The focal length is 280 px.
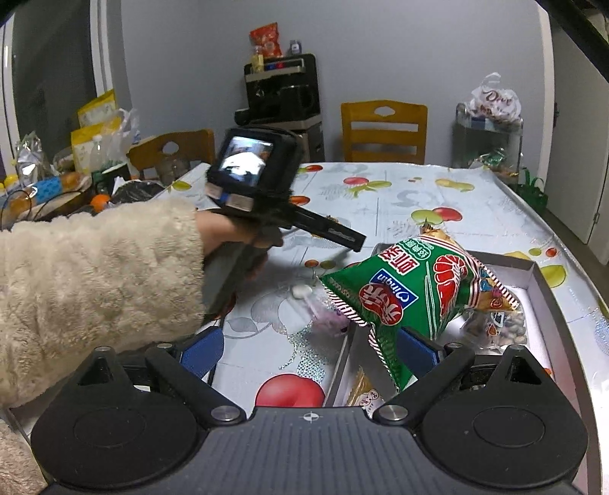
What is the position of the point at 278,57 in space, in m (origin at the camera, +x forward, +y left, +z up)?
(1.242, 0.175, 1.099)

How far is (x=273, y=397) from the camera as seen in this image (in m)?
0.205

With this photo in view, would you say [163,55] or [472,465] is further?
[163,55]

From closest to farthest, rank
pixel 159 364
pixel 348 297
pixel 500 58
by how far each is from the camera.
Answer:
pixel 159 364
pixel 348 297
pixel 500 58

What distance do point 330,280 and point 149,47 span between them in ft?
5.121

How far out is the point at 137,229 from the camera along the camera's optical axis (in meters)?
0.214

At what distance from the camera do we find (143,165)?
3.005 feet

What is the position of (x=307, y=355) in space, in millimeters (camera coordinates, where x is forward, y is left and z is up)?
(238, 3, -82)

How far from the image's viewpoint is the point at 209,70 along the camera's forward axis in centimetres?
139.8

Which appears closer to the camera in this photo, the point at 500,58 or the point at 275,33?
the point at 500,58

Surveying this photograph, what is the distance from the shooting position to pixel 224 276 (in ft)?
0.886

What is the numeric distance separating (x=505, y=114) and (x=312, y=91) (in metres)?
0.974

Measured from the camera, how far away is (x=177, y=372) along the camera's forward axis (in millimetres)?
70

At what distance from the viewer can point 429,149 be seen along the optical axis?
1.369 m

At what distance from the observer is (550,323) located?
0.193 meters

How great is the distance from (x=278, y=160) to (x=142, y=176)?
97.6cm

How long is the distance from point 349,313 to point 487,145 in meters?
1.466

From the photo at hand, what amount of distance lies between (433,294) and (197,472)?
0.164 m

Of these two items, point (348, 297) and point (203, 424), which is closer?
point (203, 424)

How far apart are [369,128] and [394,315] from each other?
4.552 ft

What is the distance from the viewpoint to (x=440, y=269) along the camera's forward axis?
0.576 ft

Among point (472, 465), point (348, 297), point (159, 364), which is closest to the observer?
point (472, 465)

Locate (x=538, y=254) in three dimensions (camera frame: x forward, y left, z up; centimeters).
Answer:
(29.8, -31.2, 0.9)
